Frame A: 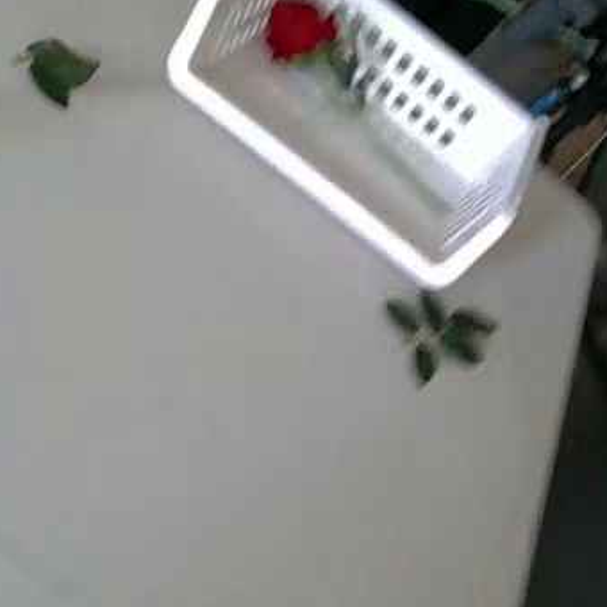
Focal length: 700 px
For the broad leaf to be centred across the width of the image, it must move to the right.
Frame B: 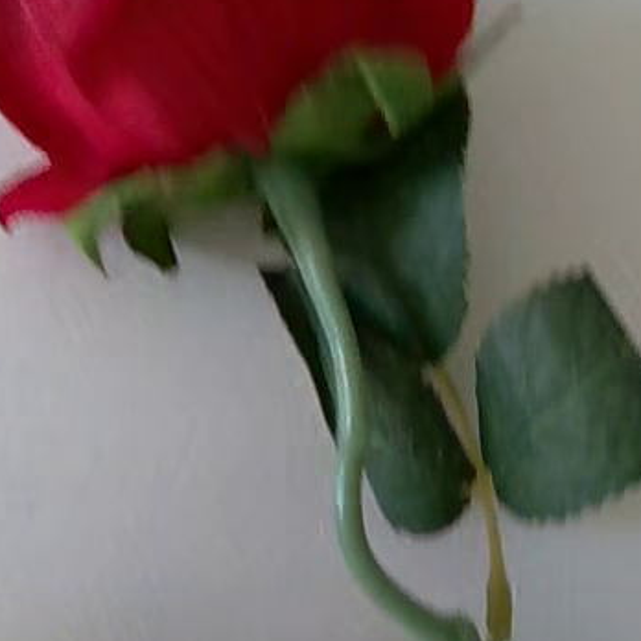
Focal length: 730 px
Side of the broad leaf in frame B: right.
